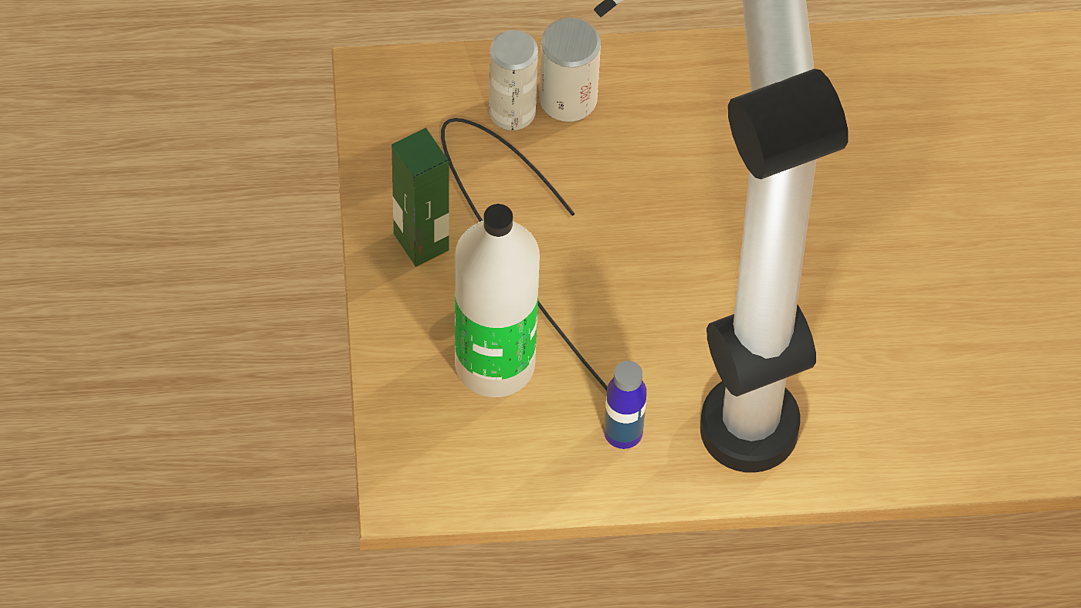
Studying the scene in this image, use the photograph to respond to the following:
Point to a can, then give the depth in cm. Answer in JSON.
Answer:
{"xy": [569, 69], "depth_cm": 438.3}

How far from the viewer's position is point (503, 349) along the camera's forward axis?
4.214 m

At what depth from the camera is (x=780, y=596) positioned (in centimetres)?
486.2

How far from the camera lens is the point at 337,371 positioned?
5004 mm

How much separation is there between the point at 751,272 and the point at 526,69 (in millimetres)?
520

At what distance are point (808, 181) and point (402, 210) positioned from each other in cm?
65.1

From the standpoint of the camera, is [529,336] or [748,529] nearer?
[529,336]

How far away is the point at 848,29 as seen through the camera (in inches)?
179.19

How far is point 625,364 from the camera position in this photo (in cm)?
417.8

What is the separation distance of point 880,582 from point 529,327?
2.808ft

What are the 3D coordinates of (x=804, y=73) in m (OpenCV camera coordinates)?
(0.250, -0.219, 3.765)

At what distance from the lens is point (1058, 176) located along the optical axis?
4460mm

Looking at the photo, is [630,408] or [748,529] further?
[748,529]

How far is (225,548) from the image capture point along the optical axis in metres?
4.878

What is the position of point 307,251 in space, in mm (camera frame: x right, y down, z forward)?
(-299, -68, 5090)

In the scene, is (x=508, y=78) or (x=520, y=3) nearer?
(x=508, y=78)

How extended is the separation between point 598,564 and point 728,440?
669mm

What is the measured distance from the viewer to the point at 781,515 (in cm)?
424.4
